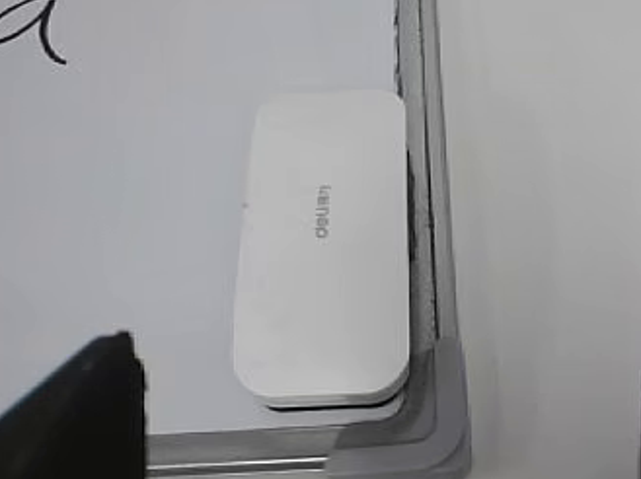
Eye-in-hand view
> Relative to my fingertips, how far to the side is the board @ (160, 191)?
left: 9.0 centimeters
> Relative to my fingertips, how far to the side is the eraser @ (324, 240)?
left: 2.0 centimeters
> what's the forward distance to the board @ (160, 191) from the fingertips along the tool axis
26.5 centimeters
> Where along the depth axis is the eraser @ (324, 240), counting from the camera?
35.1 centimeters
